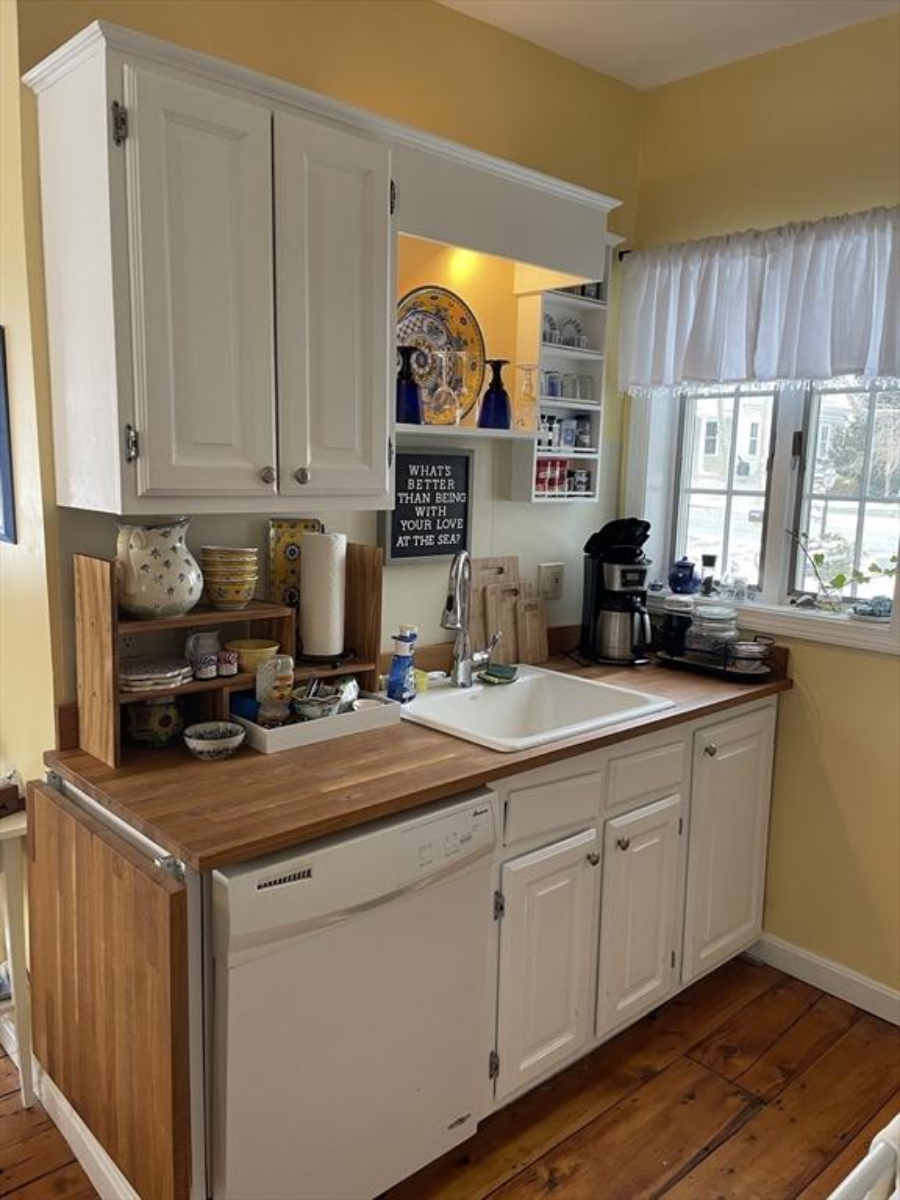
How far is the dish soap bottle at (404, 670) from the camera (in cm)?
236.1
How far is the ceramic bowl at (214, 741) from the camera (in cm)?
192.2
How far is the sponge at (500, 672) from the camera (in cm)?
259.8
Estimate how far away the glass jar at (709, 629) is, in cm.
280.7
